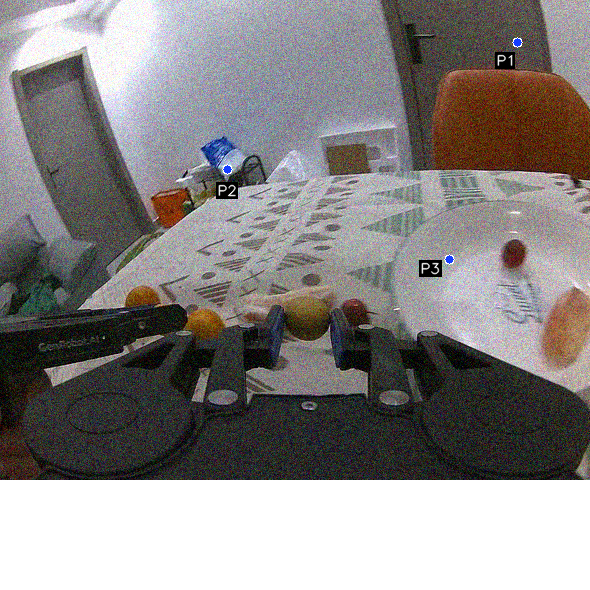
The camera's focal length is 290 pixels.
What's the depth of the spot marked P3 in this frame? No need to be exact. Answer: 23 cm
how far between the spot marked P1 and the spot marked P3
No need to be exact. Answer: 157 cm
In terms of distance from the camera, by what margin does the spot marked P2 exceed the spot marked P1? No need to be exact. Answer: 98 cm
